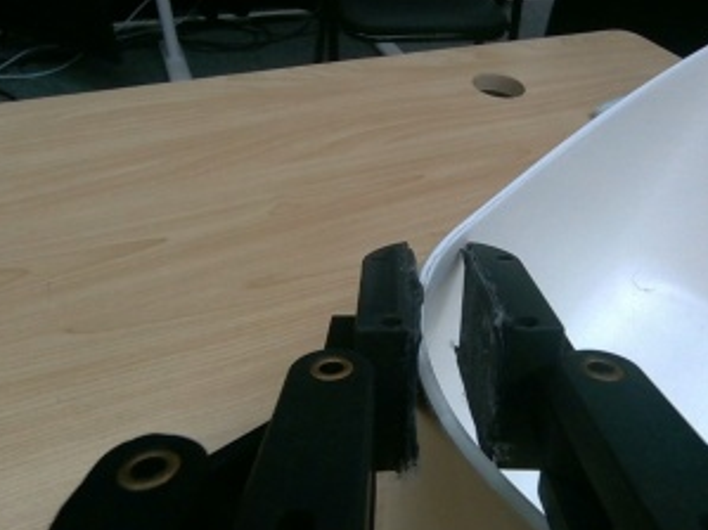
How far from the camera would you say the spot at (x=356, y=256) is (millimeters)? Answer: 309 mm
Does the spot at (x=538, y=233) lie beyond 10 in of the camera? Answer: No
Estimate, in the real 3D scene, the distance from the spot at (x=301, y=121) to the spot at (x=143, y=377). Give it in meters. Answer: 0.245 m
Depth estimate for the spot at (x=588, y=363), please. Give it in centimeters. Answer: 7.0 cm
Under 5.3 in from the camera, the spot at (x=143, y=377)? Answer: No
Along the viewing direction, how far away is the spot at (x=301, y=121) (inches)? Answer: 16.3 in
